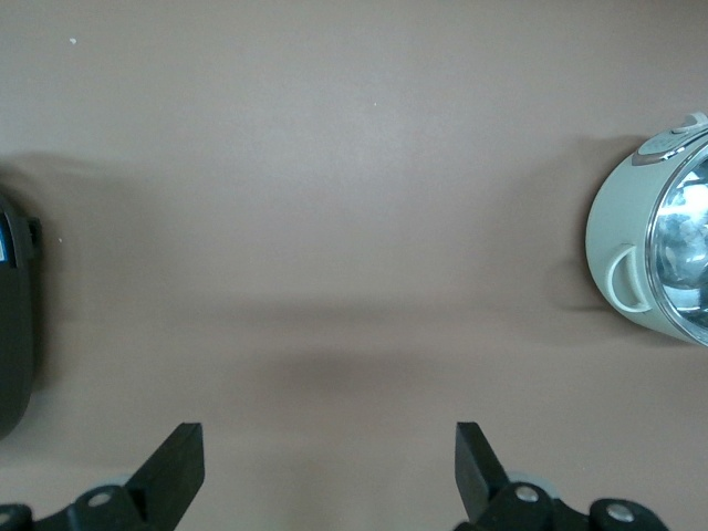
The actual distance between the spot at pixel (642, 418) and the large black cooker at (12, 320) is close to 0.823 meters.
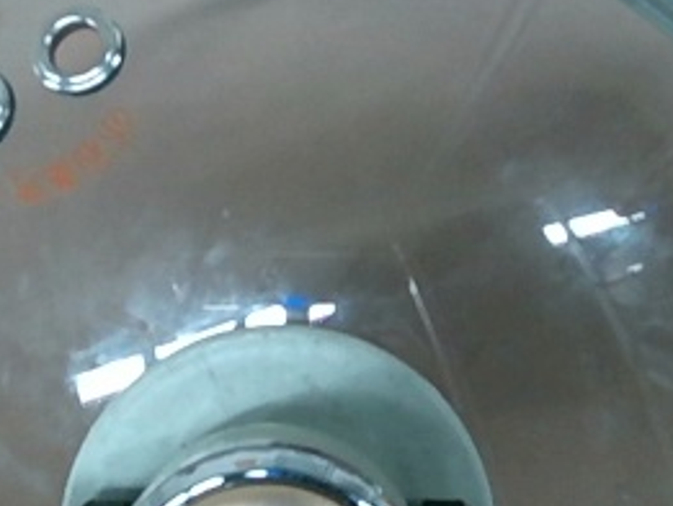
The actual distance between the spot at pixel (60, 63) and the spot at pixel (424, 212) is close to 0.115 meters.
